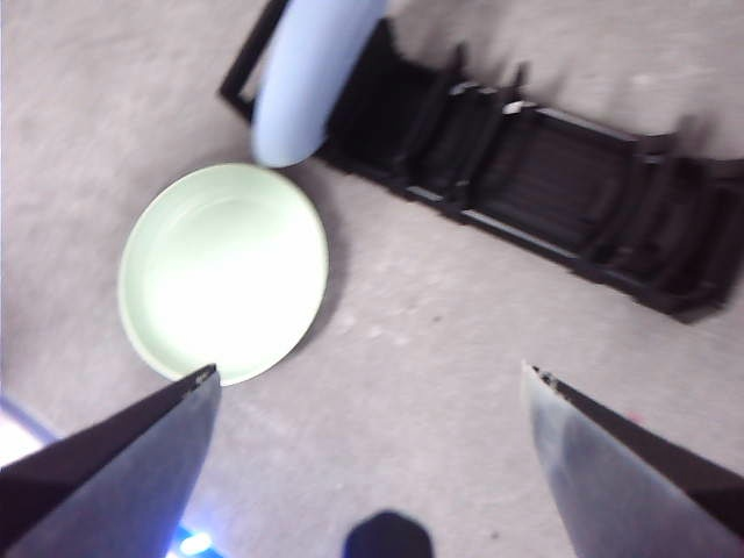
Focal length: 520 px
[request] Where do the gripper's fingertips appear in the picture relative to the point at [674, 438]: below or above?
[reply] The gripper's fingertips appear above the point at [674, 438] in the picture.
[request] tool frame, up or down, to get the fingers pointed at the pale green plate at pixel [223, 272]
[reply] Go down.
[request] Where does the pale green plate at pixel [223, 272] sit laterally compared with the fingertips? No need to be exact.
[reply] It comes to 144 mm left.
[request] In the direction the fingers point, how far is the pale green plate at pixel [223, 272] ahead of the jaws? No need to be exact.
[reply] That'd be 337 mm.
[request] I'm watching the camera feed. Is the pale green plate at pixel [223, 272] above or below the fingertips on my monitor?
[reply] In the picture, the pale green plate at pixel [223, 272] is above the fingertips.
